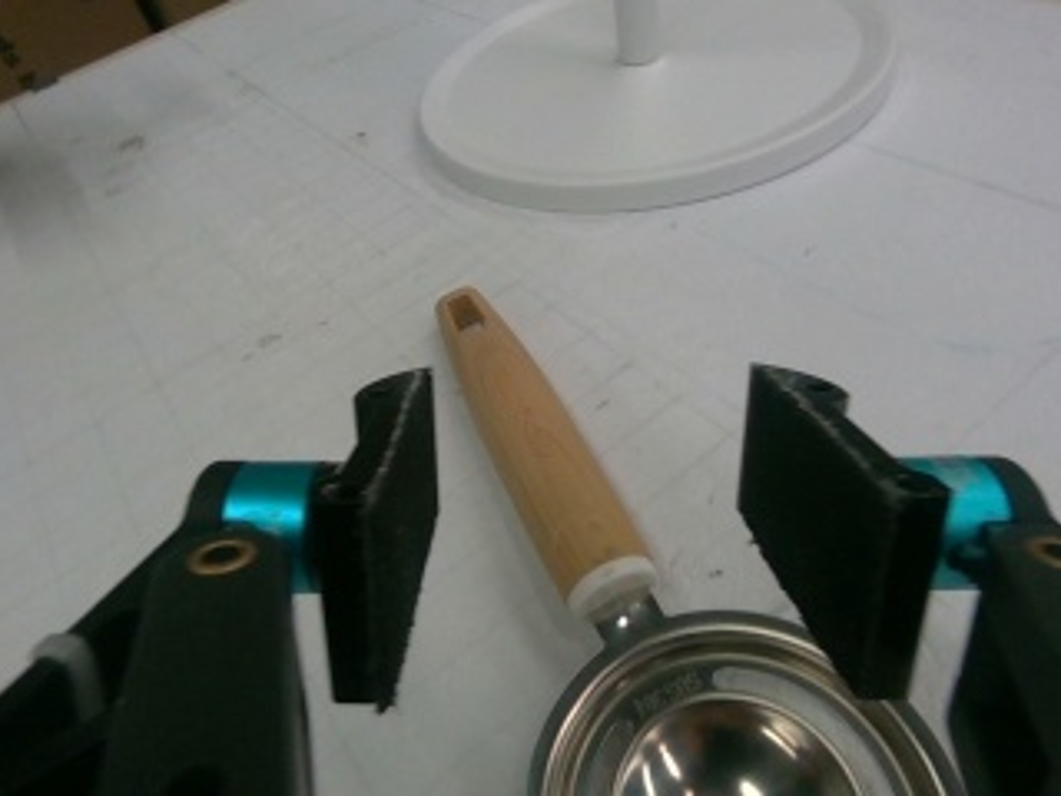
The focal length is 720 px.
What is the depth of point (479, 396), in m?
0.198
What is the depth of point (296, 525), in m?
0.078
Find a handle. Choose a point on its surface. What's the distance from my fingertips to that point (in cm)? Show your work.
Where the fingertips would meet: at (573, 439), depth ≈ 11.2 cm
Handle: at (591, 552), depth ≈ 15.4 cm
Ahead = object depth − fingertip depth = 15.4 − 11.2 = 4.2 cm
Right of the fingertips ≈ 0.7 cm
Down from the fingertips ≈ 2.7 cm
Distance = √(ahead² + right² + down²) = √(4.2² + 0.7² + 2.7²) = 5.0 cm
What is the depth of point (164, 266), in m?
0.310
